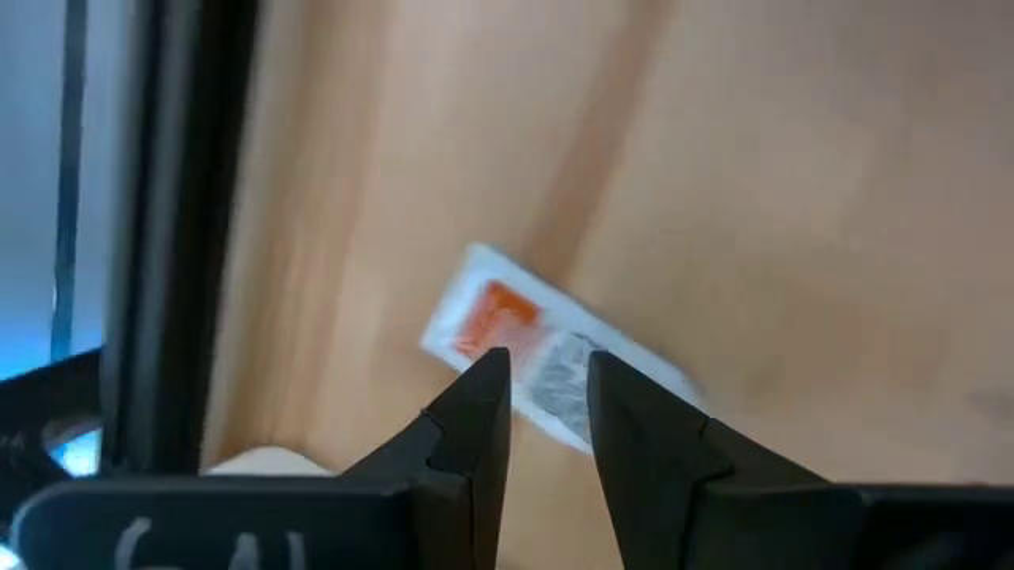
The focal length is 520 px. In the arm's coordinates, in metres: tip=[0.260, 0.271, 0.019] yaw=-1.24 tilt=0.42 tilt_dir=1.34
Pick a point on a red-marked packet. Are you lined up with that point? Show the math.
Red-marked packet: at (531, 349)
Spot straight below the gripper: (569, 367)
Offset right in the image ≈ -0.009 m
Offset up in the image ≈ 0.004 m
Image right, in the arm's axes = (cos(yaw), sin(yaw)) = (cos(-1.24), sin(-1.24)) = (0.325, -0.946)
Image up, in the arm's axes = (-sin(yaw), cos(yaw)) = (0.946, 0.325)
Move = offset right × image right + offset up × image up = -0.009 × (0.325, -0.946) + 0.004 × (0.946, 0.325) = (0.001, 0.010) m
Goal = tip + move = (0.260, 0.271) + (0.001, 0.010) = (0.261, 0.281) m
Length of the move = √(0.001² + 0.010²) = 0.010 m
Lined up (within 0.02 m)? 0.010 < 0.02, so yes
